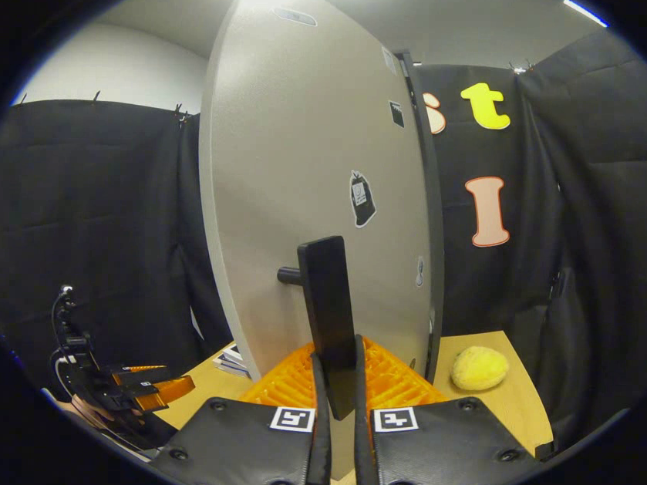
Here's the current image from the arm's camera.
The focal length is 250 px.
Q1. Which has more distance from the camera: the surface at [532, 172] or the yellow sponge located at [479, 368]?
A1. The surface at [532, 172], I'd say.

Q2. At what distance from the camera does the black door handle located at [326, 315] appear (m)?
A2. 0.123 m, roughly.

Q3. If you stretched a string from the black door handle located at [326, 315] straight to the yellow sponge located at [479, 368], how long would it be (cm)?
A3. Somewhere around 64.2 cm.

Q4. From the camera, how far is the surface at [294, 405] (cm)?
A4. It's about 7.9 cm away.

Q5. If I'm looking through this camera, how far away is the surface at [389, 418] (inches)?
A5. Close to 2.4 in.

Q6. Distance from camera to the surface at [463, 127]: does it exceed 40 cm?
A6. yes

